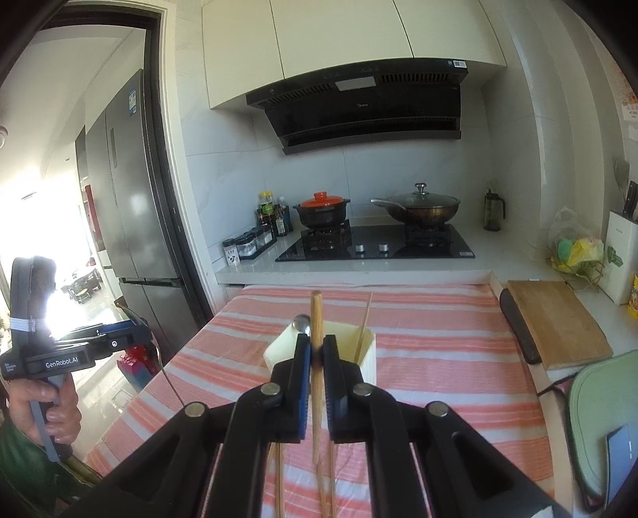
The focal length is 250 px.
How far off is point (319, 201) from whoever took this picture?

100.1 centimeters

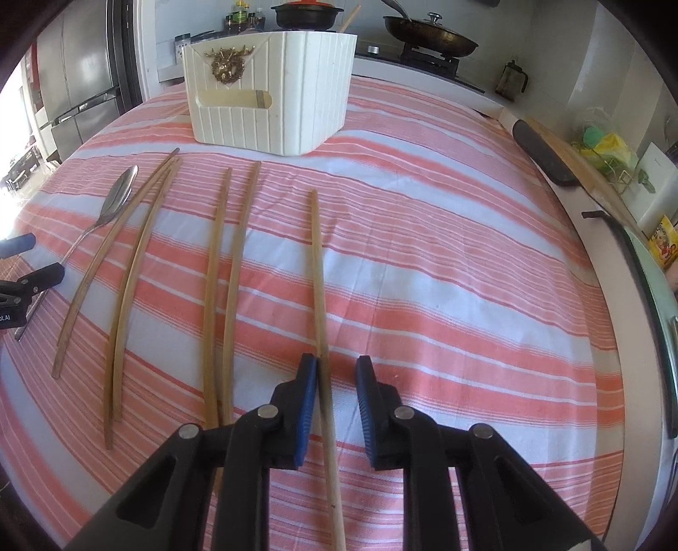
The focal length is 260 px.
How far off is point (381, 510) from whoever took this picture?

8.7 centimeters

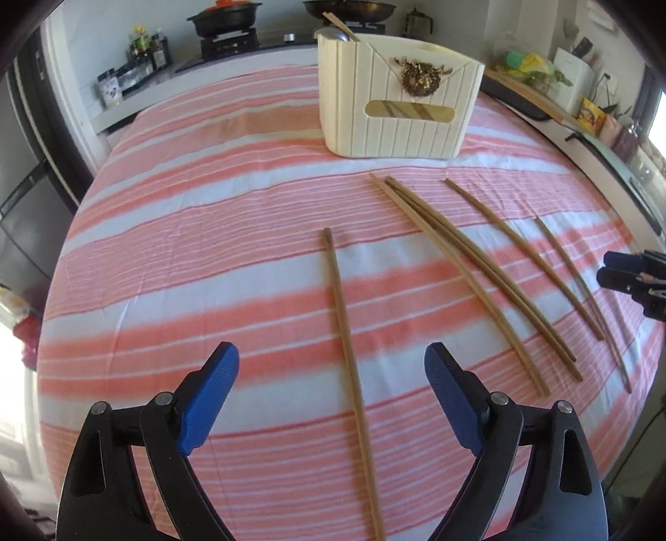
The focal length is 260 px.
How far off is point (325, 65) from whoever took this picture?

18.3 centimeters

